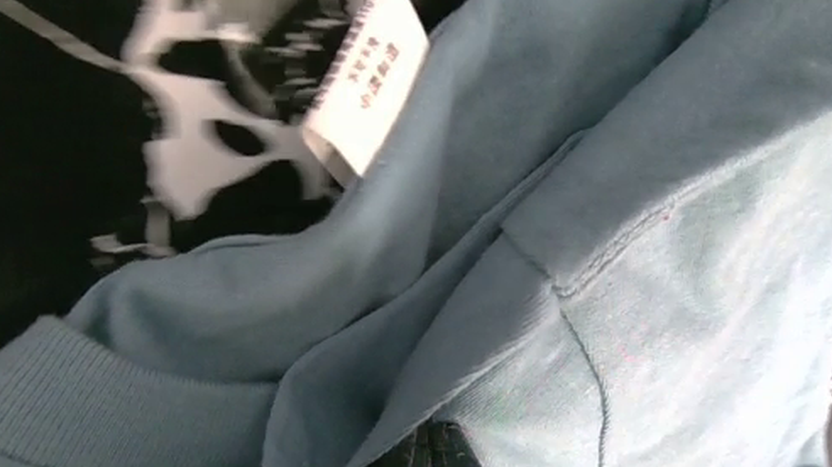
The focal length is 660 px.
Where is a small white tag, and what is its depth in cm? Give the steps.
Location: (367, 82)
Edges: (326, 164), (410, 1)
Size in the image = √((410 − 326)² + (164 − 1)²) = 183 px
Actual size ≈ 2.8 cm
Distance = focal length × actual size ÷ size in the image = 660 × 2.8 ÷ 183 = 10.1 cm
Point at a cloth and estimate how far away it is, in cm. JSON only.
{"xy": [591, 259], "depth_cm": 12.4}
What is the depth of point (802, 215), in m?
0.170
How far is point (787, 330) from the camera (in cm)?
19.9
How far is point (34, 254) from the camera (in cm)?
9.5
